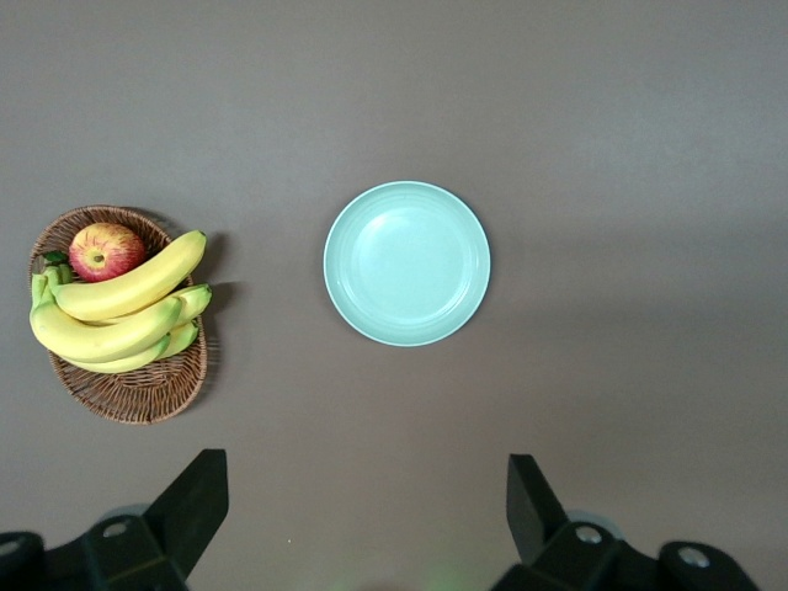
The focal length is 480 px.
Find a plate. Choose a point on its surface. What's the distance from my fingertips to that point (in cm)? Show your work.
Where the fingertips would meet: at (368, 481), depth ≈ 16.4 cm
Plate: at (406, 257), depth ≈ 58.7 cm
Ahead = object depth − fingertip depth = 58.7 − 16.4 = 42.3 cm
Right of the fingertips ≈ 2.1 cm
Down from the fingertips ≈ -11.5 cm
Distance = √(ahead² + right² + down²) = √(42.3² + 2.1² + (-11.5)²) = 43.9 cm
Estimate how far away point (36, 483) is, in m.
0.674
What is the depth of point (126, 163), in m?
0.577
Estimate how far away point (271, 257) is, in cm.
59.7
